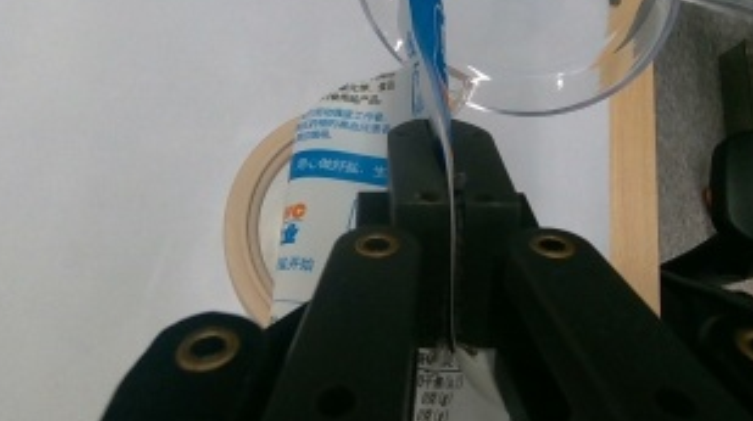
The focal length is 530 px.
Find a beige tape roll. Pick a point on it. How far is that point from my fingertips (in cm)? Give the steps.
Where the fingertips would meet: at (422, 155), depth: about 10.8 cm
Beige tape roll: at (264, 164), depth: about 15.7 cm
Ahead = object depth - fingertip depth = 15.7 - 10.8 = 4.9 cm
Right of the fingertips: about -4.5 cm
Down from the fingertips: about 0.0 cm
Distance = sqrt(ahead^2 + right^2 + down^2) = sqrt(4.9^2 + (-4.5)^2 + 0.0^2) = 6.7 cm
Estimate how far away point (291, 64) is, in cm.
27.2
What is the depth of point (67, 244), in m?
0.221
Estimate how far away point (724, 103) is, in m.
1.261
